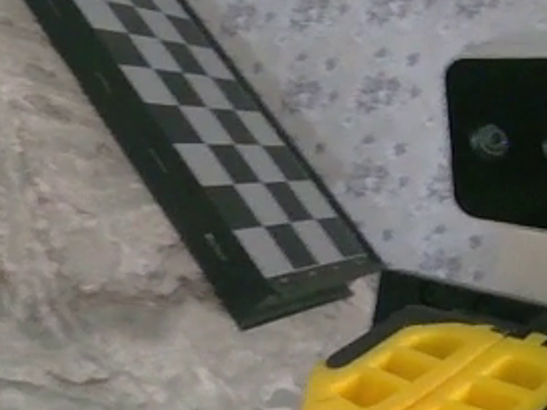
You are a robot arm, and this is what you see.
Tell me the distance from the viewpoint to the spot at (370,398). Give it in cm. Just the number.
16.1
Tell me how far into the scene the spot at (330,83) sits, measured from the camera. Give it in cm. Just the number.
84.5
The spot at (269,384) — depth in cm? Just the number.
53.4
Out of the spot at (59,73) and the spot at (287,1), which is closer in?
spot at (59,73)
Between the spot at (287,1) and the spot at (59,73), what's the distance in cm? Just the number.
33.1
